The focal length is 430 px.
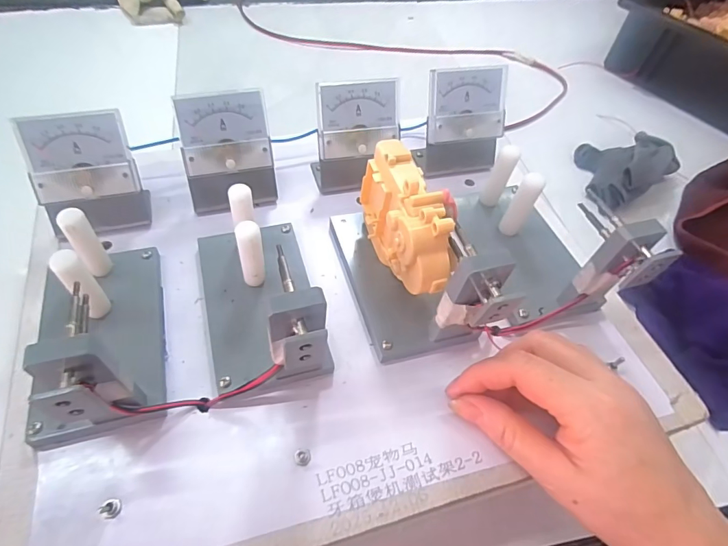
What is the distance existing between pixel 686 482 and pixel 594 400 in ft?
0.174

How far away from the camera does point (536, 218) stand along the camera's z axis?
351mm

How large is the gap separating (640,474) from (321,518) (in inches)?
5.91

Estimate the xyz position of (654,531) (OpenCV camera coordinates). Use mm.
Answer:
(128, 115, 202)

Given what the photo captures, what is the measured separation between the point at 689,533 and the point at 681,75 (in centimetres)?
60.6

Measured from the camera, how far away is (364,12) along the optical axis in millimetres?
721

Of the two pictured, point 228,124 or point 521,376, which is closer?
point 521,376

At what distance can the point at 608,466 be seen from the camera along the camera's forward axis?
0.208m

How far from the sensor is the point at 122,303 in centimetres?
26.3

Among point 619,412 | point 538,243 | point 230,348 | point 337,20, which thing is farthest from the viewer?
point 337,20

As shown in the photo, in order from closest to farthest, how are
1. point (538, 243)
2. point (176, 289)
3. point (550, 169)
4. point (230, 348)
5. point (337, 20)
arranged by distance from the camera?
point (230, 348), point (176, 289), point (538, 243), point (550, 169), point (337, 20)

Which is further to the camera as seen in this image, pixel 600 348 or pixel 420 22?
pixel 420 22

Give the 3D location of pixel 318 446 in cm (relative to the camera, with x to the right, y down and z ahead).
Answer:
(-2.6, 9.6, 23.7)

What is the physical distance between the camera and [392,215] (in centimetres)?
24.9

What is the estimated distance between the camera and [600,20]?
71.7 cm

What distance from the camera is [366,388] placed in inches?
10.27

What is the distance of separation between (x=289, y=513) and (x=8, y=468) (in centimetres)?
14.4

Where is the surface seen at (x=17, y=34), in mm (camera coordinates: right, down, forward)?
(-501, -344, 586)

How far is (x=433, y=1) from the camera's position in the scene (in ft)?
2.462

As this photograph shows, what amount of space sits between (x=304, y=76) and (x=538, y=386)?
50.3 centimetres

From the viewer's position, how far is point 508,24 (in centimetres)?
71.2

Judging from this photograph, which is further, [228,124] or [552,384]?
[228,124]

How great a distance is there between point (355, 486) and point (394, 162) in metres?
0.185
